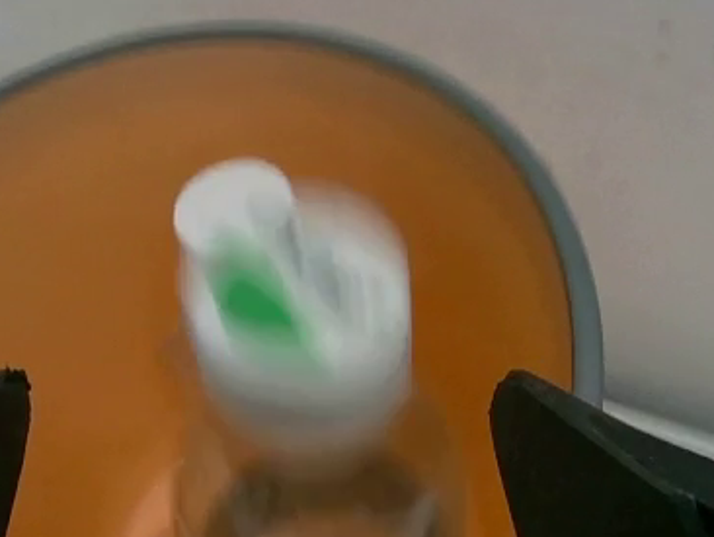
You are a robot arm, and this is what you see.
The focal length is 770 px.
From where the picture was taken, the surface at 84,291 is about 12.0 inches away.
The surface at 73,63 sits 10.4 inches from the camera.
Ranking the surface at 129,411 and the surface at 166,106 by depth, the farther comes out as the surface at 129,411.
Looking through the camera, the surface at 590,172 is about 13.6 inches away.
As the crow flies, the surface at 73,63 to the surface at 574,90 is 7.6 inches.
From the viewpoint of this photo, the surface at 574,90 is 12.5 inches away.
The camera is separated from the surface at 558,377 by 7.1 inches.
